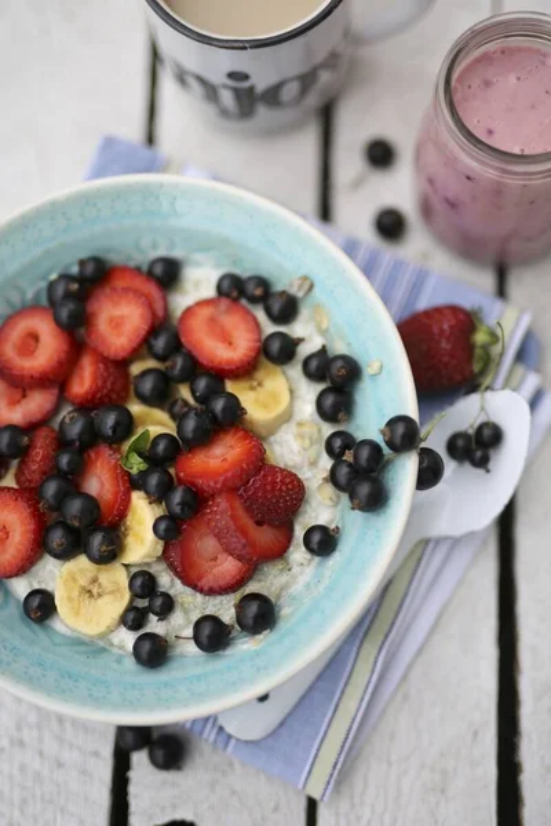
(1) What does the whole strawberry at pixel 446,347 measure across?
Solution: About 3.3 centimetres.
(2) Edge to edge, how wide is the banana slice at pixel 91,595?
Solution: About 3.1 centimetres.
